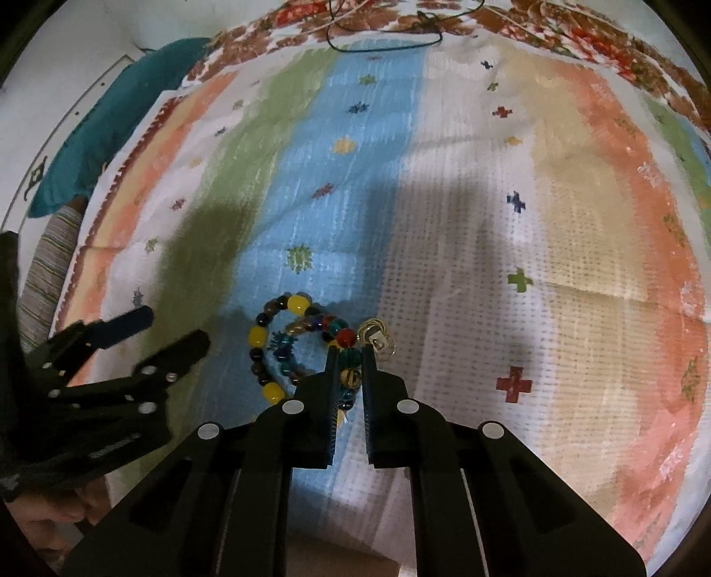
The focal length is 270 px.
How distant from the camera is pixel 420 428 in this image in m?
0.07

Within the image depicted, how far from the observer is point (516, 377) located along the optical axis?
123 millimetres

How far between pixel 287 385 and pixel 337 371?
0.229ft

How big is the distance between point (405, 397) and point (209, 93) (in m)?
0.58

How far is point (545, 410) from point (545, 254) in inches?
3.67

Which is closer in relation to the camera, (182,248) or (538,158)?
(538,158)

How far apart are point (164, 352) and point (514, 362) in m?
0.18

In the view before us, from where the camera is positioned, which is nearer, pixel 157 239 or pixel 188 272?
pixel 188 272

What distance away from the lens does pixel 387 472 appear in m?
0.12

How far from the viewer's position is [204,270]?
0.675 ft

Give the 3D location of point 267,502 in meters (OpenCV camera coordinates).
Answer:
(-0.018, 0.044, 0.042)

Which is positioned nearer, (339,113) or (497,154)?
(497,154)

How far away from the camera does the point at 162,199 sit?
0.27m

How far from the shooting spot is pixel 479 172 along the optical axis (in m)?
0.17

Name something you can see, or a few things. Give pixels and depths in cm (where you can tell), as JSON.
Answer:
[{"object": "striped cloth", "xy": [466, 275], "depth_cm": 14.9}, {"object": "multicoloured bead bracelet", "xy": [346, 339]}, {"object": "small gold-coloured trinket", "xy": [377, 339]}]

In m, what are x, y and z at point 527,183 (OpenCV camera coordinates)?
(0.123, -0.076, 0.156)

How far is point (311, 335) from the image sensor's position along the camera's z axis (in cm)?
16.4

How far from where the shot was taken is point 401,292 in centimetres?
15.6
